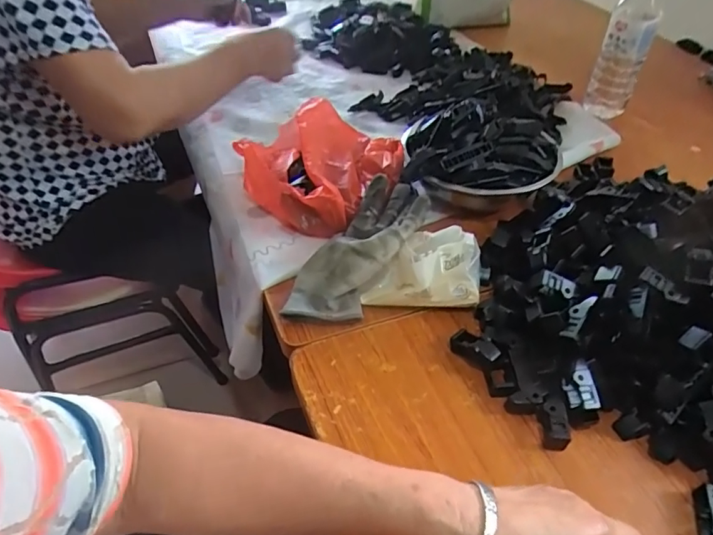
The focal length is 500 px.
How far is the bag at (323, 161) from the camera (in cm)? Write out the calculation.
Edge pixels: (291, 229), (392, 138)
True span: about 18.1 cm
Span in the image = sqrt((392 - 291)^2 + (229 - 138)^2) = 136 px
Depth = focal length * true span / span in the image = 500 * 18.1 / 136 = 66.5 cm
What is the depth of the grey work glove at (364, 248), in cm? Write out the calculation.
Edge pixels: (403, 183), (314, 318)
True span: about 18.4 cm
Span in the image = sqrt((403 - 314)^2 + (318 - 183)^2) = 162 px
Depth = focal length * true span / span in the image = 500 * 18.4 / 162 = 56.8 cm
